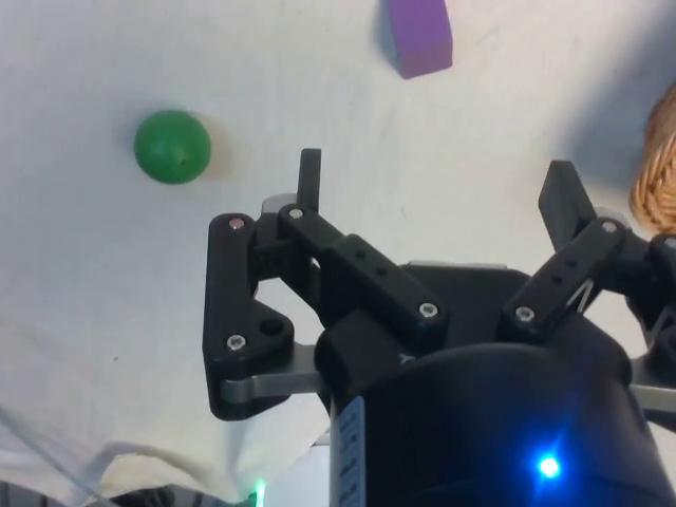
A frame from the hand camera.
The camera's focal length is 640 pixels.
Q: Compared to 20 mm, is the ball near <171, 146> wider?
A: yep
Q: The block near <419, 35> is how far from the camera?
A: 33.4 cm
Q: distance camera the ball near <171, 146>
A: 36.7 cm
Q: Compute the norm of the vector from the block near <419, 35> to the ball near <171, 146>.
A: 15.0 cm
